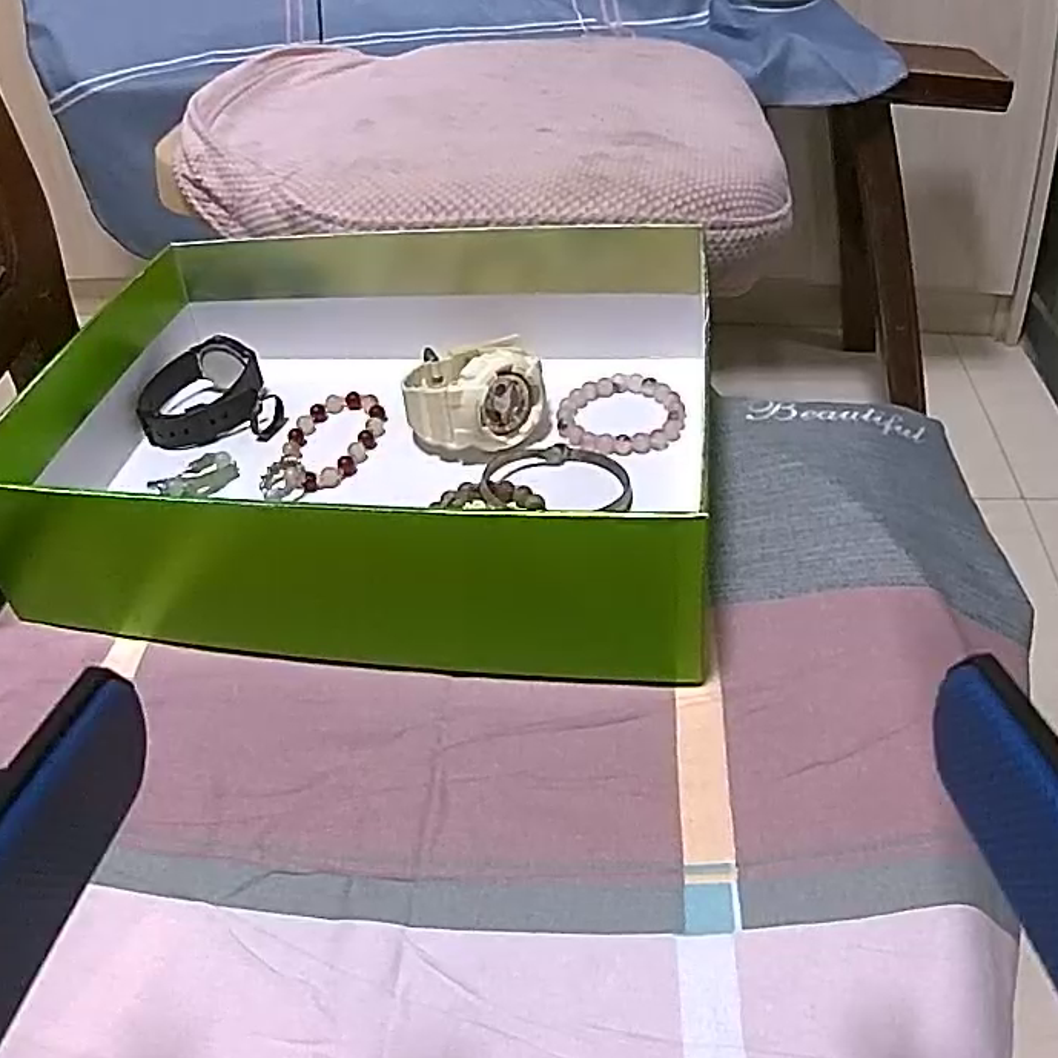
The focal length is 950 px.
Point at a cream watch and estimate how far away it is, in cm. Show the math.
Position in the image: (479, 398)
Endpoints: (406, 411), (545, 389)
Size in pixels = √((545 − 406)² + (411 − 389)²) = 141 px
True size ≈ 6.1 cm
Depth = focal length × true size ÷ size in pixels = 950 × 6.1 ÷ 141 = 41.1 cm
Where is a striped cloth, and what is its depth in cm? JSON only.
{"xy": [462, 1037], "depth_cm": 20.3}
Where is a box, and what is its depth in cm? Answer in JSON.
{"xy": [360, 579], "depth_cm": 29.0}
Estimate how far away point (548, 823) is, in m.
0.260
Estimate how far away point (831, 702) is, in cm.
28.4
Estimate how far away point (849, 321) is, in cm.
124.8
